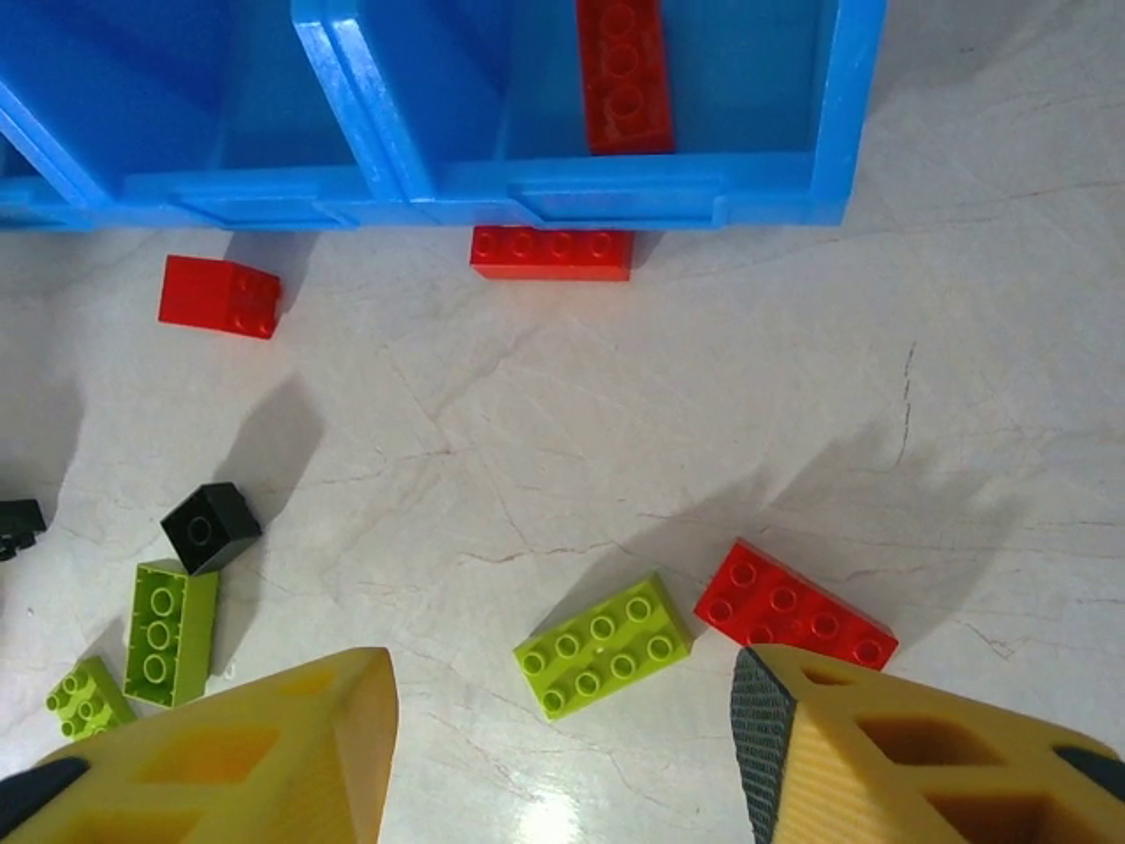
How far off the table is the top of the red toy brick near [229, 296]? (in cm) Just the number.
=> 3.2
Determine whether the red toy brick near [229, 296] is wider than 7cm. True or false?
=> False
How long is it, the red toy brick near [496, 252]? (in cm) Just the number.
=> 6.4
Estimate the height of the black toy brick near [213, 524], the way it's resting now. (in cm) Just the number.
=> 2.4
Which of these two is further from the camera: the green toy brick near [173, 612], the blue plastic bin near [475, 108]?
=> green toy brick
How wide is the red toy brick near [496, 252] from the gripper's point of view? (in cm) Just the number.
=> 1.9
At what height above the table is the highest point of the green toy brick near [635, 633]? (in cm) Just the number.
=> 2.3
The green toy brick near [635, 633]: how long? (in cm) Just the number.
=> 6.4
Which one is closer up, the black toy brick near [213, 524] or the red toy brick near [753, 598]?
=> red toy brick
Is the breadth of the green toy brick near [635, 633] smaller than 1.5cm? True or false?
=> False
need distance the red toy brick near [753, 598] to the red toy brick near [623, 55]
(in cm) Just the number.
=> 21.0
